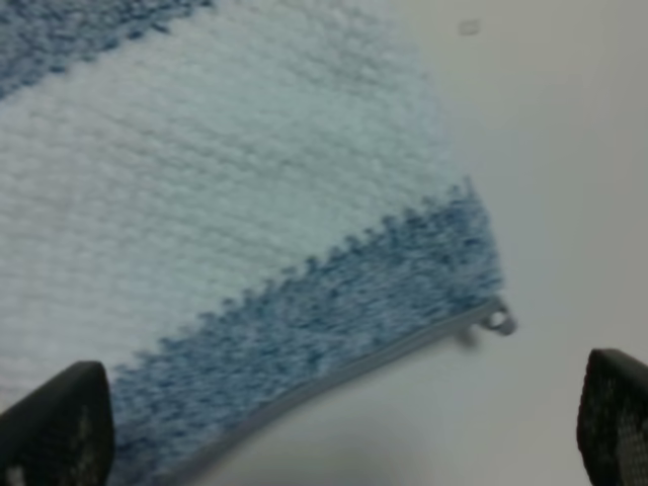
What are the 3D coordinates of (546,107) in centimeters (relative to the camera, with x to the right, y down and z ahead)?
(9.4, -5.9, 26.8)

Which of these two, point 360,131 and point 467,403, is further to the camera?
point 467,403

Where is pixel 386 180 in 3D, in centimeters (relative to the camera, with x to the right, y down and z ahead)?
(2.1, -2.3, 21.7)

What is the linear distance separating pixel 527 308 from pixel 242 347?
0.455 feet

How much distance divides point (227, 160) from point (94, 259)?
5.2cm

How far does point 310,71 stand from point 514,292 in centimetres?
14.1

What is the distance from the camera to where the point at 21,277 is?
19.1 cm

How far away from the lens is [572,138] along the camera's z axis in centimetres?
27.4

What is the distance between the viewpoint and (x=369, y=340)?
227 millimetres

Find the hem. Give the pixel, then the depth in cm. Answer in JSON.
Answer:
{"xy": [334, 380], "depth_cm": 23.9}

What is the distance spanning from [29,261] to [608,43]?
247mm

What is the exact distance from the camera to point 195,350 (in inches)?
8.25

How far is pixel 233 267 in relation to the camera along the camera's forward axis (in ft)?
0.69

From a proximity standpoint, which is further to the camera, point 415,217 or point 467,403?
point 467,403

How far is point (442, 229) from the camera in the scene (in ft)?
0.74

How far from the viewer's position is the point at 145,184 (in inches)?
7.69

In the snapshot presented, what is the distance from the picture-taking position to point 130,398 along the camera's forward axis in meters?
0.20

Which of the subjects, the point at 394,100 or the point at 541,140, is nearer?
the point at 394,100
